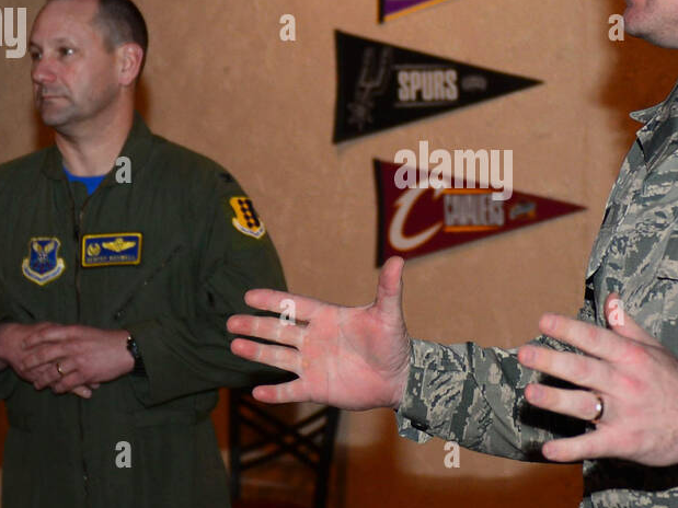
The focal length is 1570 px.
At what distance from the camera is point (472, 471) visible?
473 centimetres

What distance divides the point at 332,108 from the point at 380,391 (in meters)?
3.13

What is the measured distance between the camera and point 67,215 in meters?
3.53

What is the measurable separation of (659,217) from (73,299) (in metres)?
1.82

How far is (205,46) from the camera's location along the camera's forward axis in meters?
5.39

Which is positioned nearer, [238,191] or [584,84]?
[238,191]

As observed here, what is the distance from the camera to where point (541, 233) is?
15.0ft

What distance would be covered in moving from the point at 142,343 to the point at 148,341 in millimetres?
12

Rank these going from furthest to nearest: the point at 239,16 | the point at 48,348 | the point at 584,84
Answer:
the point at 239,16 → the point at 584,84 → the point at 48,348

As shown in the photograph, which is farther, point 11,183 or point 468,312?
point 468,312

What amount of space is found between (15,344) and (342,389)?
1.55 metres

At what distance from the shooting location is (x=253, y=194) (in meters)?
5.31

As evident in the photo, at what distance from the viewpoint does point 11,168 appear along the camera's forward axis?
373 cm

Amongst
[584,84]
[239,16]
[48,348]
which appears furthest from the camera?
[239,16]

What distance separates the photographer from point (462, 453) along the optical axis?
15.6 feet

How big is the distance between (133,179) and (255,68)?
179 cm

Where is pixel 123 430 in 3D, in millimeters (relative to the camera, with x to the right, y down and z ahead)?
(-461, 379, 3412)

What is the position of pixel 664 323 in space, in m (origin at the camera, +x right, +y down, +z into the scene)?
(0.40, 0.08, 1.89)

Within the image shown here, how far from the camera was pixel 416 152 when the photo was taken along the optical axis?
4873 mm

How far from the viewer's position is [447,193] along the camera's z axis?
15.8ft

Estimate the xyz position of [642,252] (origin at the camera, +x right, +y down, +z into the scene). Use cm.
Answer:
(38, 0, 197)

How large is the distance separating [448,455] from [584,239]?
81 centimetres
